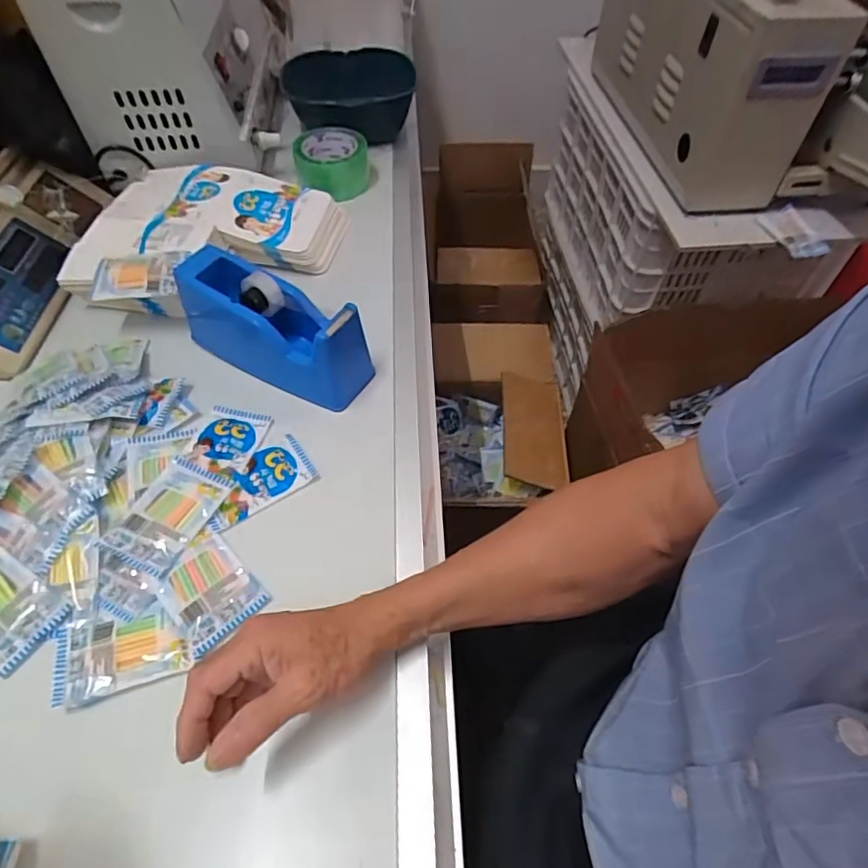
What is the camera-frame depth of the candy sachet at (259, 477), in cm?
50.4
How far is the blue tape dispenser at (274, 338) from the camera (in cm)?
56.2
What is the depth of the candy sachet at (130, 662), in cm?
41.4
